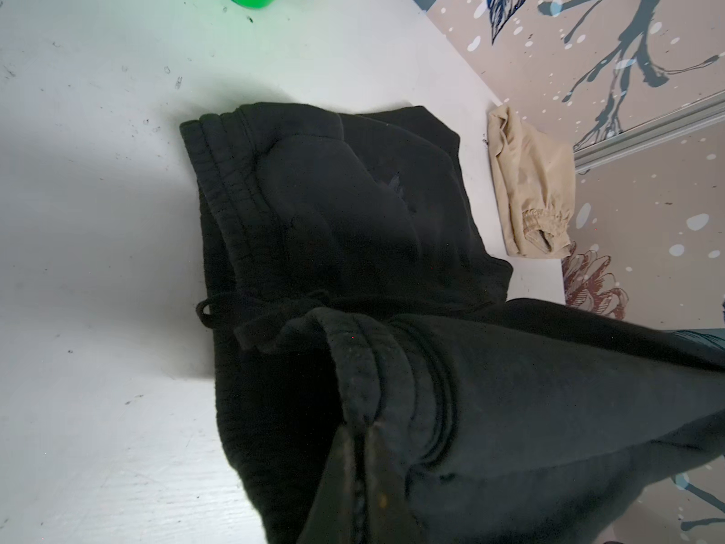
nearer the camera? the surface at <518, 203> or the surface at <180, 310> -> the surface at <180, 310>
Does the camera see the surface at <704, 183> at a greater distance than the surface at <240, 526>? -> yes
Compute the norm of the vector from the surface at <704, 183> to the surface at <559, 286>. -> 0.324 m
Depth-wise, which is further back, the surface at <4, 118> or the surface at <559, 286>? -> the surface at <559, 286>
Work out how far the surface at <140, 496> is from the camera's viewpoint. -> 0.190 m
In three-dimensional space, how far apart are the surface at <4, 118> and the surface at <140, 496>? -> 0.229 m
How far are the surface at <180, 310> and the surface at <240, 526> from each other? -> 0.153 m
